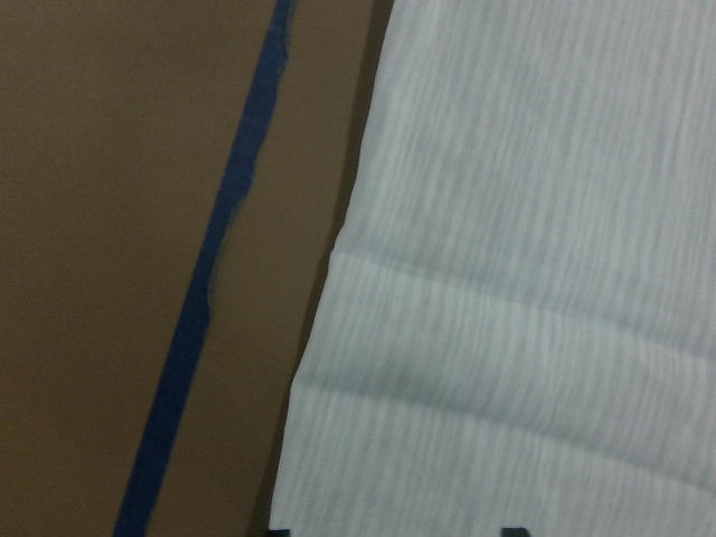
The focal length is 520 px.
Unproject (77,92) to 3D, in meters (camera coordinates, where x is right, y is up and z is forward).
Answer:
(-0.092, 0.059, 0.171)

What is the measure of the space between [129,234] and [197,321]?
0.04m

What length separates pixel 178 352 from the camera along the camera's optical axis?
0.16 m

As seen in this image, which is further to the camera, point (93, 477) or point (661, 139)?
point (661, 139)

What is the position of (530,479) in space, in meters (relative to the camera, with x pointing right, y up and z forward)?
(0.055, -0.066, 0.166)

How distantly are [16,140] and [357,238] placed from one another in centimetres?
11.5

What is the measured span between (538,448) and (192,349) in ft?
0.38

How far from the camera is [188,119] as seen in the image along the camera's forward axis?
0.17 m

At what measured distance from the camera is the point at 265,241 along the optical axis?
0.558 ft

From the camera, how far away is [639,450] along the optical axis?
0.17 metres

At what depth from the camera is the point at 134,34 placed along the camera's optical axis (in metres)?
0.17

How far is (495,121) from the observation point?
0.18m

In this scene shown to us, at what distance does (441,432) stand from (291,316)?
6.0cm

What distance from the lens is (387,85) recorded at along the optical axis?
0.17 meters

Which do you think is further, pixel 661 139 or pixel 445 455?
pixel 661 139

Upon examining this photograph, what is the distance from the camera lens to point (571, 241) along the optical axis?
177mm

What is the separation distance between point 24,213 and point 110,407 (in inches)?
2.67

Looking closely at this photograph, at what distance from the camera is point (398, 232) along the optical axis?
17.0 cm

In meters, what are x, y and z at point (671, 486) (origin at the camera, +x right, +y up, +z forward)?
(0.103, -0.071, 0.170)

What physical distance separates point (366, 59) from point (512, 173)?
0.06m
